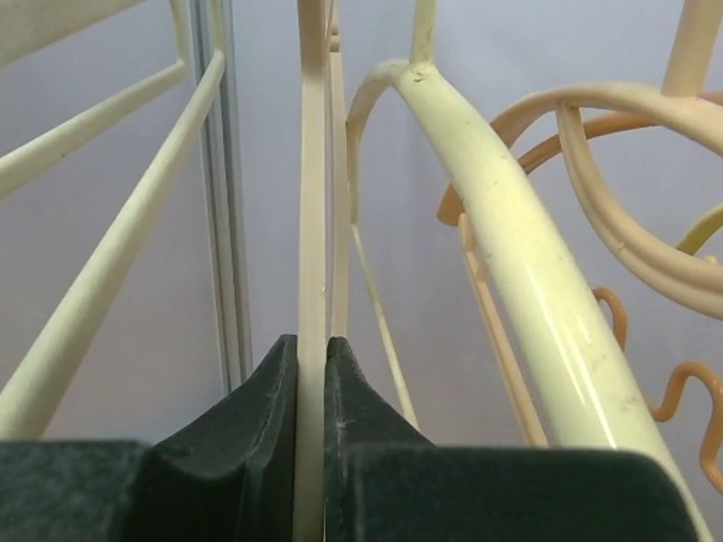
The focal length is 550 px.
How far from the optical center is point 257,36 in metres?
0.555

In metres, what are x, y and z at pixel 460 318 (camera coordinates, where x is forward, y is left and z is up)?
(0.459, -0.082, -0.039)

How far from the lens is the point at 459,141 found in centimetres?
10.7

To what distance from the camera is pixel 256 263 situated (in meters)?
0.659

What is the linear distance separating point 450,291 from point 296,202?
0.678ft

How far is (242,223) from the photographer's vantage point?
654mm

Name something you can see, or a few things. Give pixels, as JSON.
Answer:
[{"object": "cream hanger", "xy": [307, 226]}]

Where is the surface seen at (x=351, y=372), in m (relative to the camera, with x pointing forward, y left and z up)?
(0.115, 0.002, -0.021)

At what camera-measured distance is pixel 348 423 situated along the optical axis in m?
0.087

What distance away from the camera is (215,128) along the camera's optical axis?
0.601 metres

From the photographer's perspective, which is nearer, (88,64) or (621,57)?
(621,57)

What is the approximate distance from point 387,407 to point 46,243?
0.527 metres

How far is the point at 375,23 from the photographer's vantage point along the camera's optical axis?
44.5 cm

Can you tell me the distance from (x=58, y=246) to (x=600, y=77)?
489 mm

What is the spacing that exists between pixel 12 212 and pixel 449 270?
1.296ft

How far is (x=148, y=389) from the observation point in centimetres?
65.5

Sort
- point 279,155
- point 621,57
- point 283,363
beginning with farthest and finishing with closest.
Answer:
point 279,155, point 621,57, point 283,363

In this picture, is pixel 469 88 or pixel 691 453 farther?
pixel 469 88
